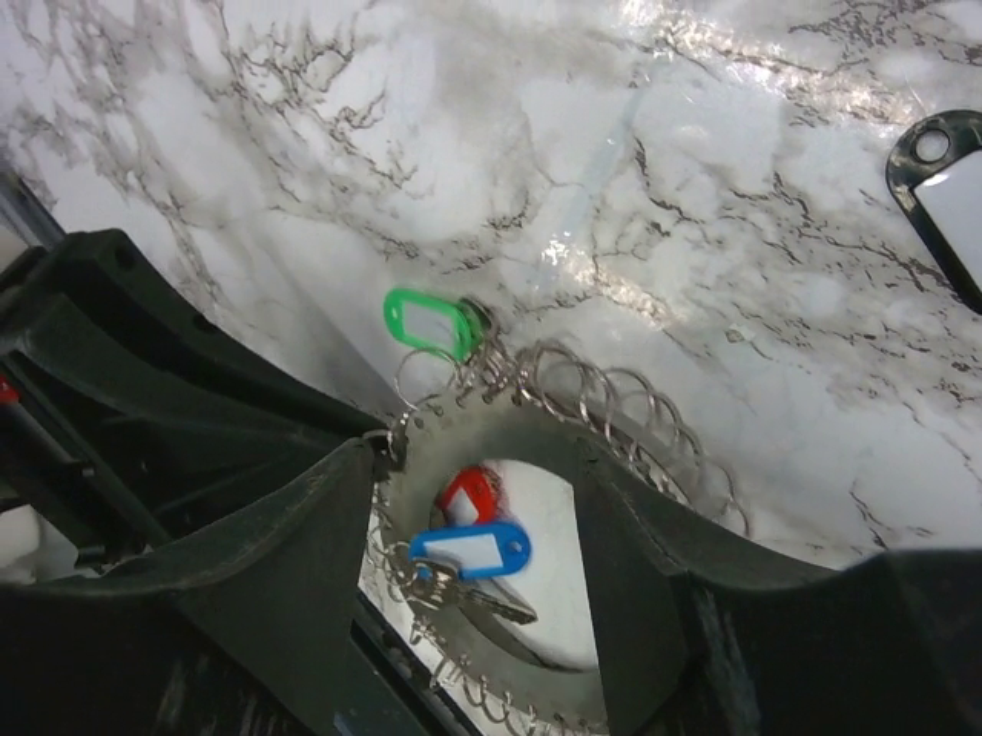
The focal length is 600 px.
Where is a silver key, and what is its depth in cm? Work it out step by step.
Location: (438, 586)
Opposite edges: (413, 580), (531, 609)
Size in pixels = sqrt((531 - 413)^2 + (609 - 580)^2) = 122 px
True size: about 5.1 cm
Depth = focal length * true size / size in pixels = 600 * 5.1 / 122 = 25.1 cm
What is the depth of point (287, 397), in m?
0.219
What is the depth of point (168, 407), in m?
0.184
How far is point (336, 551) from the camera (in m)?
0.113
